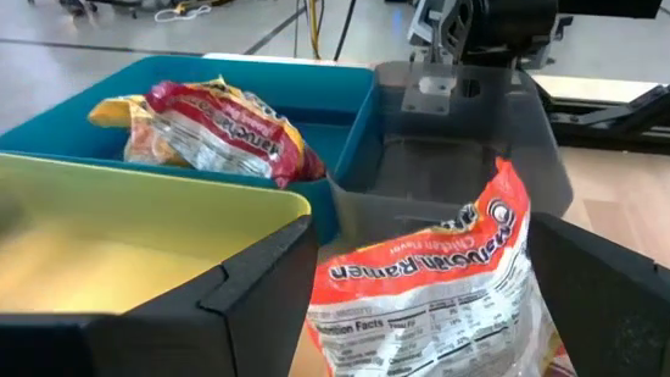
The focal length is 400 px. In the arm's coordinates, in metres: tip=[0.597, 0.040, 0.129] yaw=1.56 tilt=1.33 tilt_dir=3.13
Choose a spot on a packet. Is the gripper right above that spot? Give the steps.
Packet: pixel (422, 280)
Where the gripper would land: (415, 355)
Error right in the picture: about 0.003 m
Error up in the picture: about 0.024 m
Picture right, in the arm's axes = (cos(yaw), sin(yaw)) = (cos(1.56), sin(1.56)) = (0.011, 1.000)
Picture up, in the arm's axes = (-sin(yaw), cos(yaw)) = (-1.000, 0.011)
Move = error right * picture right + error up * picture up = 0.003 * (0.011, 1.000) + 0.024 * (-1.000, 0.011) = (-0.024, 0.003) m
New position = tip + move = (0.597, 0.040) + (-0.024, 0.003) = (0.573, 0.043) m
Distance to move = sqrt((-0.024)^2 + 0.003^2) = 0.024 m
Lined up (within 0.02 m)? 0.024 >= 0.02, so no
